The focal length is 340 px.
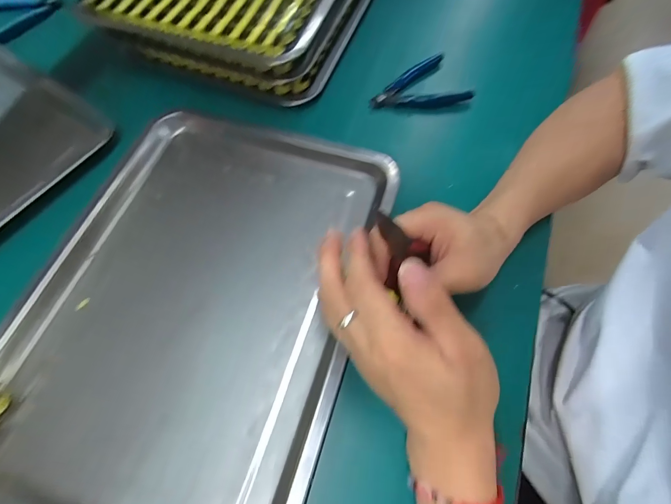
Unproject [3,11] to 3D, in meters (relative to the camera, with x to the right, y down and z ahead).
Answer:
(-0.495, -0.359, 0.508)

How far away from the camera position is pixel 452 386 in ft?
0.617

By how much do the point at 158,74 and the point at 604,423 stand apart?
61.8cm

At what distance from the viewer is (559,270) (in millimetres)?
538

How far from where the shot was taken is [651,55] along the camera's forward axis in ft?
0.992

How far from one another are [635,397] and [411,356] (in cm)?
25.0

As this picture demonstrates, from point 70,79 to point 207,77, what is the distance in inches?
6.62

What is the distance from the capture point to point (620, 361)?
31.2cm

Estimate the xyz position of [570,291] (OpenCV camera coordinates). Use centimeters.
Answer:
(32.1, 5.4, 46.5)

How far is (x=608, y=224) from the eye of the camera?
1.587 feet

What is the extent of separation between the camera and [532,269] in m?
0.317

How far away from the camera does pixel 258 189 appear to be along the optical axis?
14.75 inches

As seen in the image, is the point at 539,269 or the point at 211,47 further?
the point at 211,47

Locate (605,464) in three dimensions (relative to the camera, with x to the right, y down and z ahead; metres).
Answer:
(0.238, 0.187, 0.298)

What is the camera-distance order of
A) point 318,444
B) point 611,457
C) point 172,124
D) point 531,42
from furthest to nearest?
point 531,42 → point 172,124 → point 611,457 → point 318,444

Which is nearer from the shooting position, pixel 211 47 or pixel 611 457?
pixel 611 457

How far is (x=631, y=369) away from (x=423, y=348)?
0.814 feet

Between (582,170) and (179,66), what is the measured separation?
46.5cm

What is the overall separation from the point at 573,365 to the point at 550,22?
2.001 ft

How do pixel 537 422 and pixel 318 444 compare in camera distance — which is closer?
pixel 318 444

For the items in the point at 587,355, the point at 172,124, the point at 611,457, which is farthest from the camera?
the point at 172,124

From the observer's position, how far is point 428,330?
19.3cm

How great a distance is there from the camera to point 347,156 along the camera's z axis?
0.366m
